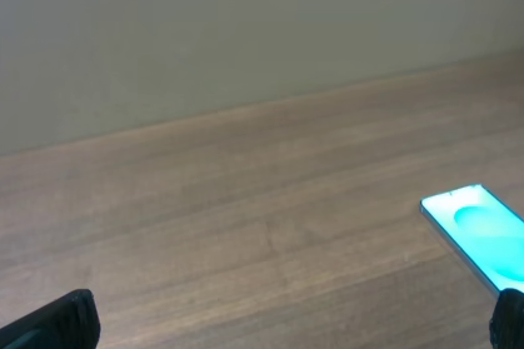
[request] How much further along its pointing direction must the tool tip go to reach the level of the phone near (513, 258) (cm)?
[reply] 18.5 cm.
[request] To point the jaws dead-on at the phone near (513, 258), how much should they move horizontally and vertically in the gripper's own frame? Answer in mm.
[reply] Right 171 mm; down 133 mm.
